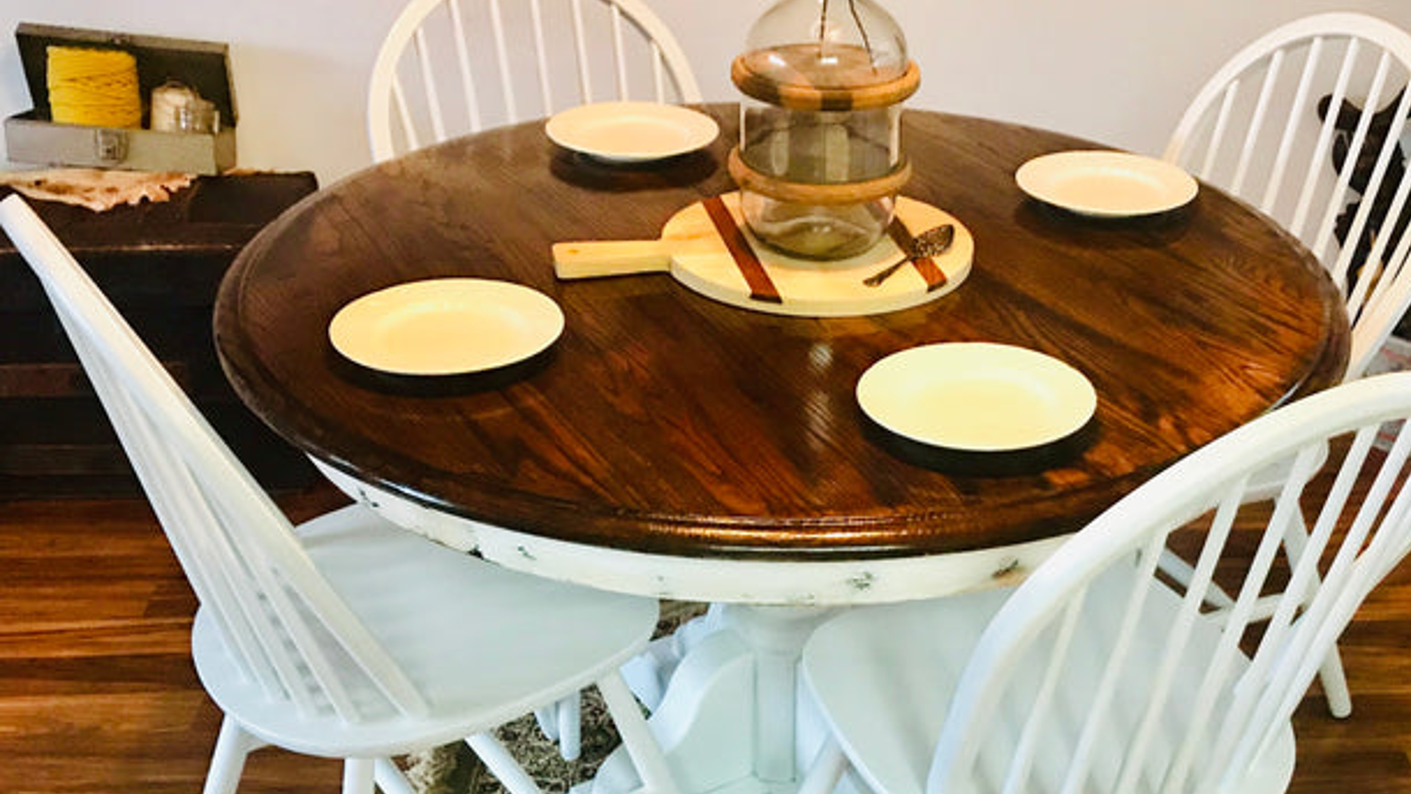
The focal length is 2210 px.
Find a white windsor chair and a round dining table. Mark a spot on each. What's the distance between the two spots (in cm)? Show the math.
White windsor chair: at (1111, 714), depth ~ 225.5 cm
Round dining table: at (752, 410), depth ~ 215.4 cm
Gap across the image ~ 47.3 cm
Depth gap = 225.5 - 215.4 = 10.1 cm
Distance = sqrt(gap across the image**2 + depth gap**2) = sqrt(47.3**2 + 10.1**2) = 48.4 cm
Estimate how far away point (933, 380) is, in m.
2.167
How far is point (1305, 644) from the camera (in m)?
2.071
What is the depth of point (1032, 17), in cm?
357.2
